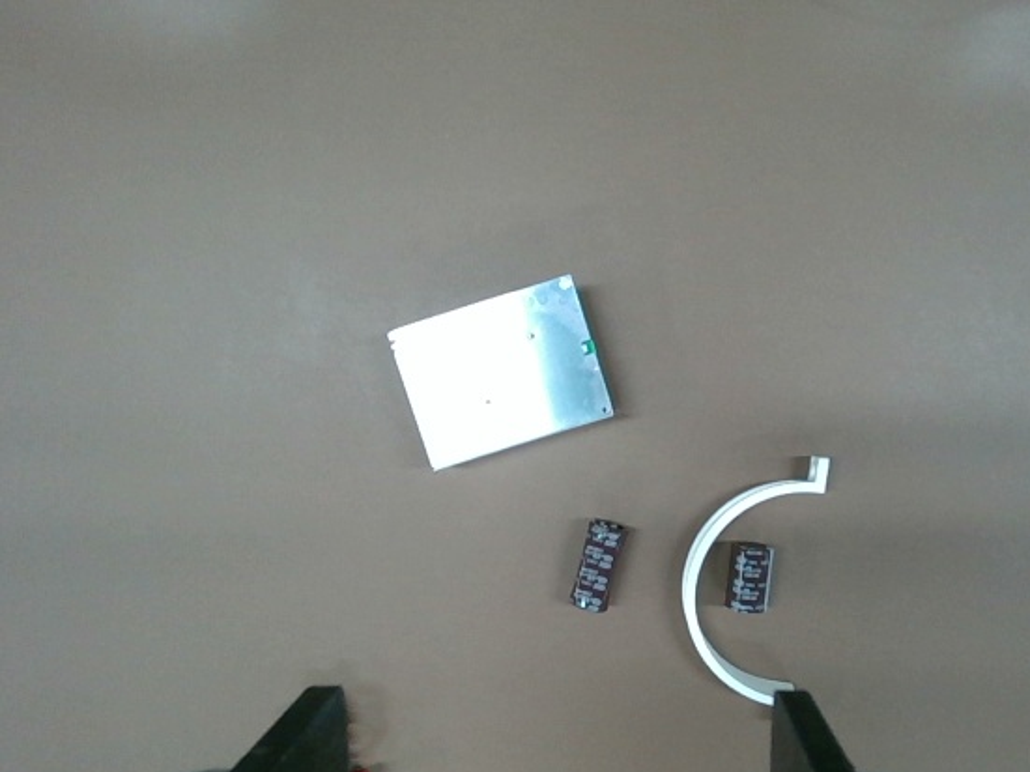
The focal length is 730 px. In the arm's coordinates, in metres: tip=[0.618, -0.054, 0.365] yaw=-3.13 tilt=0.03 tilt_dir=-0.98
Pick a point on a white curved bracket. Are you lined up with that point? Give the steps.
White curved bracket: at (754, 686)
Where the gripper would land: (598, 507)
Offset right in the image ≈ 0.110 m
Offset up in the image ≈ -0.131 m
Image right, in the arm's axes = (cos(yaw), sin(yaw)) = (cos(-3.13), sin(-3.13)) = (-1.000, -0.012)
Image up, in the arm's axes = (-sin(yaw), cos(yaw)) = (0.012, -1.000)
Move = offset right × image right + offset up × image up = 0.110 × (-1.000, -0.012) + (-0.131) × (0.012, -1.000) = (-0.112, 0.130) m
Goal = tip + move = (0.618, -0.054) + (-0.112, 0.130) = (0.506, 0.076) m
Length of the move = √((-0.112)² + 0.130²) = 0.172 m
Lined up (within 0.02 m)? 0.172 ≥ 0.02, so no
